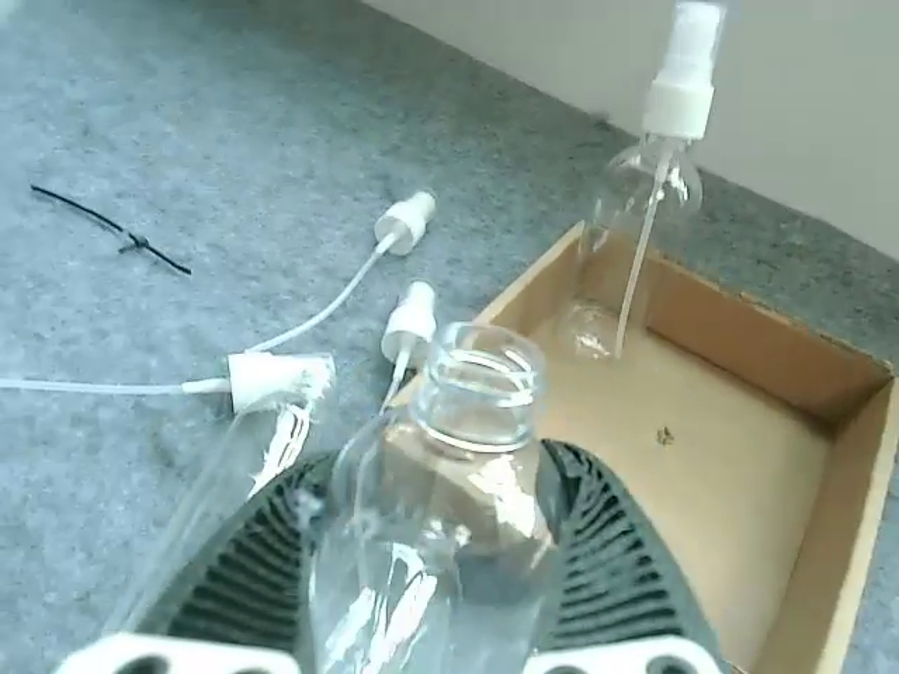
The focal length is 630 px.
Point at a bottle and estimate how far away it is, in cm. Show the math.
Position in the image: (651, 186)
Edges: (577, 354), (719, 37)
Span in the image = sqrt((719 - 577)^2 + (354 - 37)^2) = 347 px
Actual span ≈ 14.4 cm
Distance = focal length * actual span / span in the image = 630 * 14.4 / 347 = 26.1 cm
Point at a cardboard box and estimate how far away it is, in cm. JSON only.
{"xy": [745, 424], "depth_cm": 28.6}
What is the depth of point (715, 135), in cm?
42.8
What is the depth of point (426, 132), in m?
0.42
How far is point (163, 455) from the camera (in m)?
0.24
